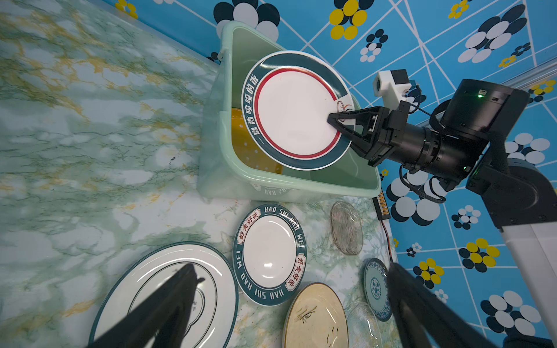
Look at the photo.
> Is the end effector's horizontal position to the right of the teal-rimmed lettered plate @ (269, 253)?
yes
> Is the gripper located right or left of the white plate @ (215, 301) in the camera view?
right
